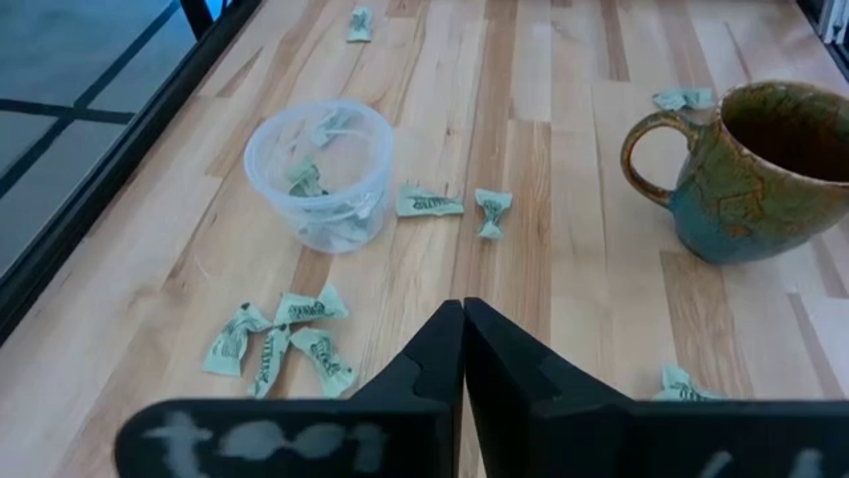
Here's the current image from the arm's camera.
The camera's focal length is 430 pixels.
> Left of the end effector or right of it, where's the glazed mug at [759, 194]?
Confirmed: right.
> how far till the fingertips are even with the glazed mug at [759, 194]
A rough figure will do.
Around 0.16 meters forward.
